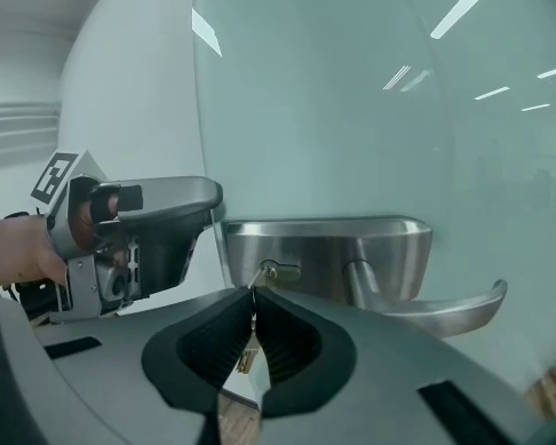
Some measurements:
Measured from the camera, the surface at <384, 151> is 12.4 cm away.
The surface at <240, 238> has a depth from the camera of 15.3 cm.
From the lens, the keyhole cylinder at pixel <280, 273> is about 15.7 cm away.
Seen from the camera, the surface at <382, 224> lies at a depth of 12.8 cm.
